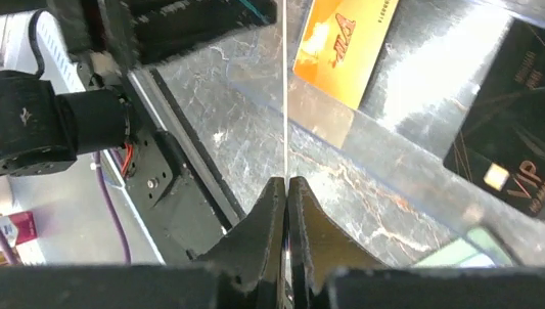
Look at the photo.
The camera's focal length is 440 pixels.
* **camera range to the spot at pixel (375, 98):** 27 centimeters
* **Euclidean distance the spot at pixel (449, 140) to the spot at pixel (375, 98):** 5 centimeters
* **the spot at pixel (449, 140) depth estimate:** 25 centimeters
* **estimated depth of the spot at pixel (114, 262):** 58 centimeters
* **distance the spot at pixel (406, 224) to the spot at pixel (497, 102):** 10 centimeters
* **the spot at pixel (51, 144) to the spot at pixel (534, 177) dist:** 36 centimeters
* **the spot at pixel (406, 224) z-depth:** 28 centimeters
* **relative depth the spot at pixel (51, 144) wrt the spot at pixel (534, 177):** 18 centimeters
